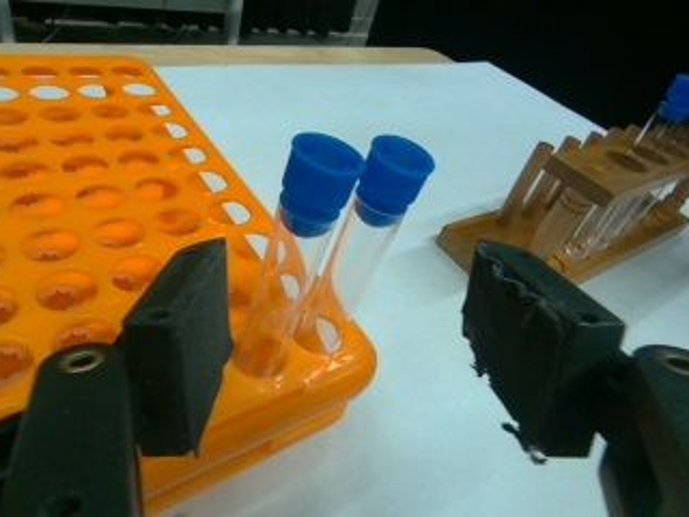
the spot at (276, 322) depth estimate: 13.0 cm
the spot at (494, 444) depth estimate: 20.4 cm
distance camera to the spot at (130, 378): 6.9 cm
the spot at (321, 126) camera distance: 38.3 cm
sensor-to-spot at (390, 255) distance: 28.1 cm
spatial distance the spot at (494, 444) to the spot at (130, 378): 17.7 cm
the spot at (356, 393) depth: 15.5 cm
